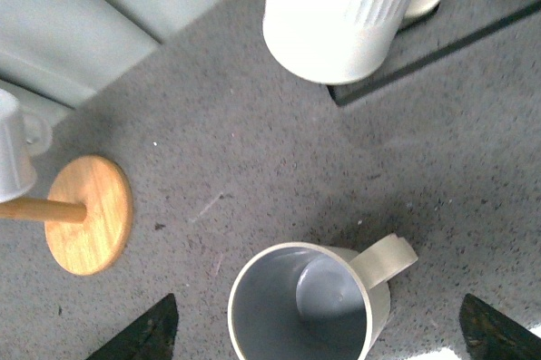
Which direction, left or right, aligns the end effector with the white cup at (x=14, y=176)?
left

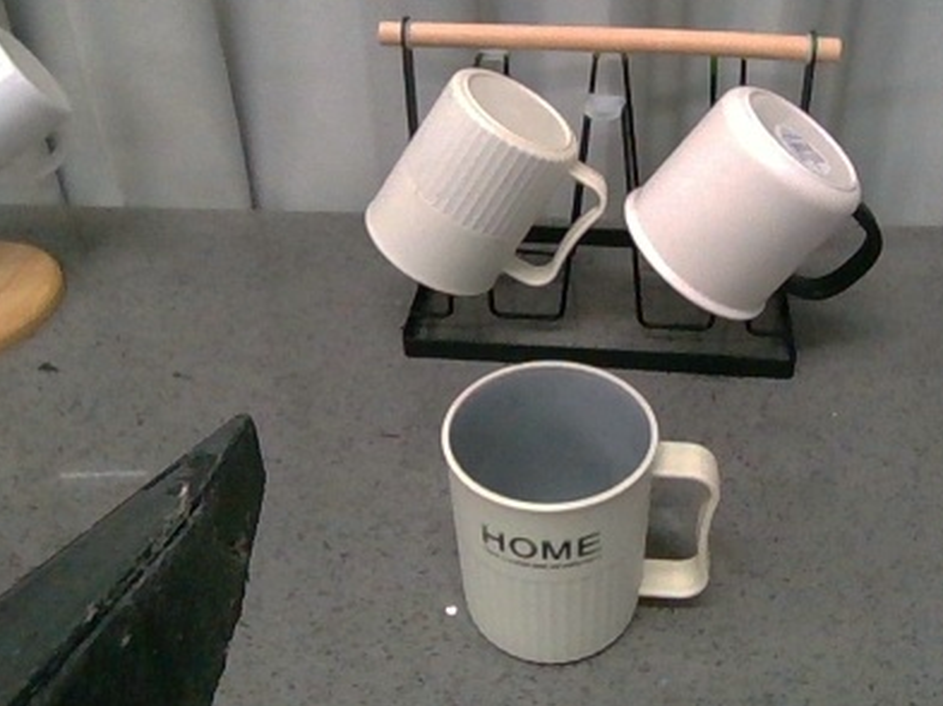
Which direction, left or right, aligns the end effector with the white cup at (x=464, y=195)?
left

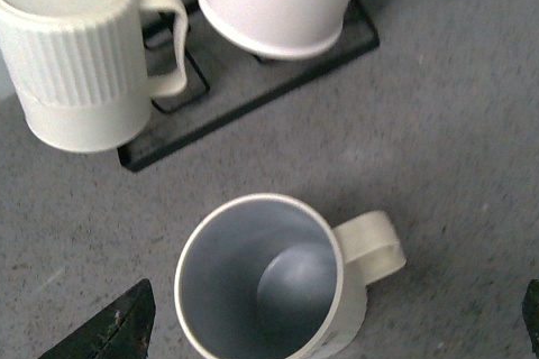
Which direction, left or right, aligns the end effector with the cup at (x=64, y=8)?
left

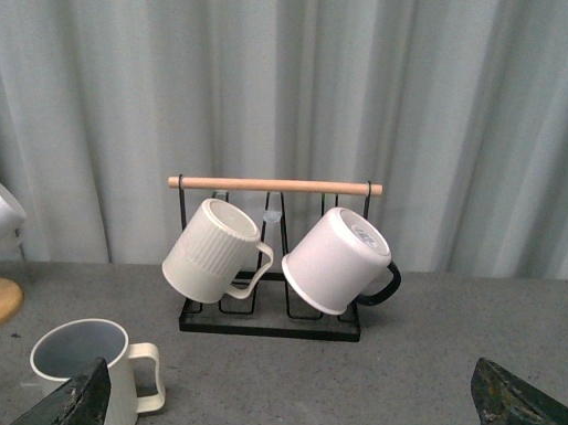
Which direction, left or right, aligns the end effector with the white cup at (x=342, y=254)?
right

